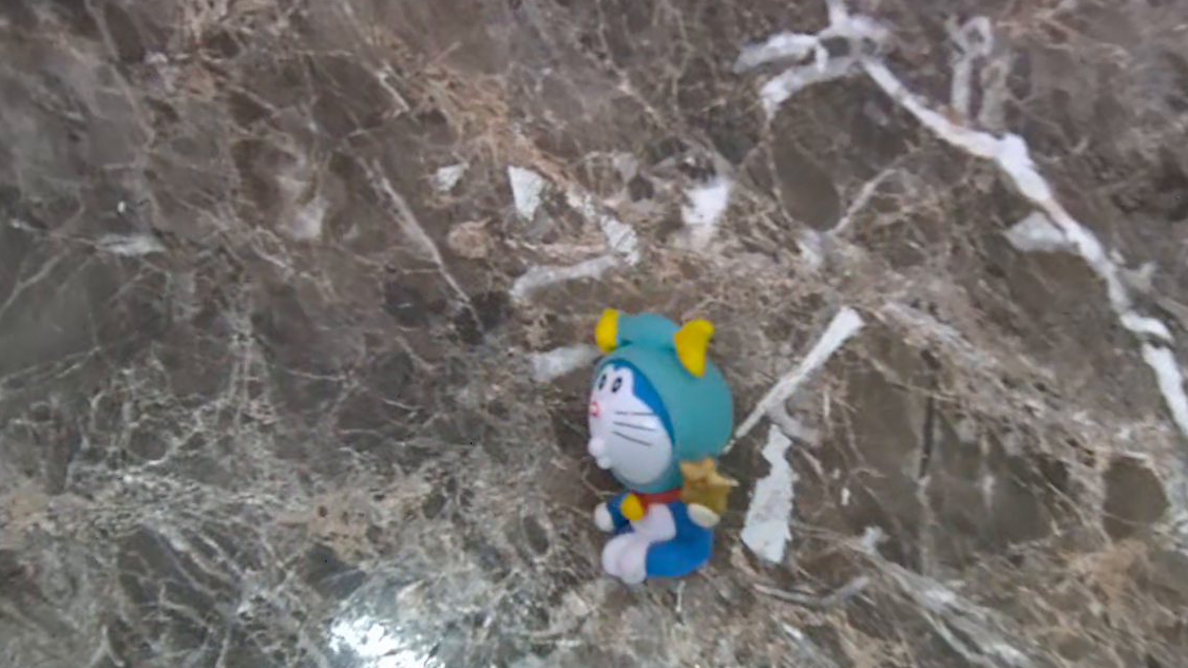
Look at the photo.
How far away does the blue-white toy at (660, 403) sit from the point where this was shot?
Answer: 13 cm
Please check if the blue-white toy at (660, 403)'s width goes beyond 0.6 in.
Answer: yes
